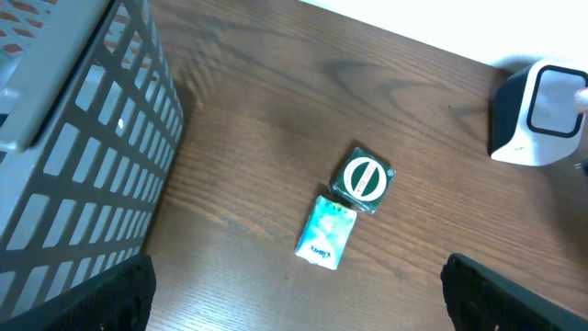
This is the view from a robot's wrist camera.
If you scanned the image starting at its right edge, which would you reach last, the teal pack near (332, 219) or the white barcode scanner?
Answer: the teal pack
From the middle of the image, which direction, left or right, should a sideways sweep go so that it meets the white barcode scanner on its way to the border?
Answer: right
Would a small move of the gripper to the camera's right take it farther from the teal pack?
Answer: no
